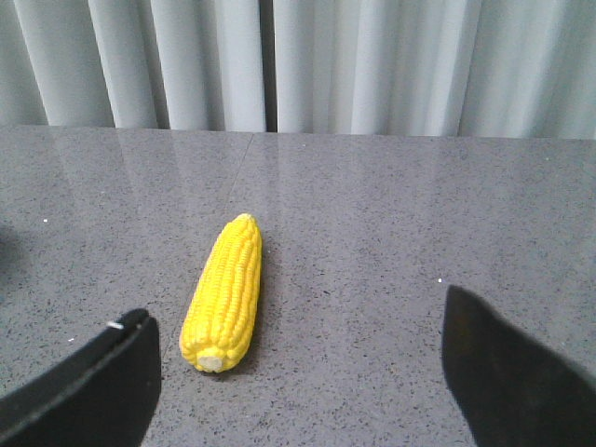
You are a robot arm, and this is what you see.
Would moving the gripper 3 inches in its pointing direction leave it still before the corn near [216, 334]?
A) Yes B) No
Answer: A
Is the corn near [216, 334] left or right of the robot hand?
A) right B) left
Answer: B
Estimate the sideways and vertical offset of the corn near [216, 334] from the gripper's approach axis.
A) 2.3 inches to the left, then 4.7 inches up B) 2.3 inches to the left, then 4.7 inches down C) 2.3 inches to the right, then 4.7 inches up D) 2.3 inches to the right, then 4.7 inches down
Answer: B
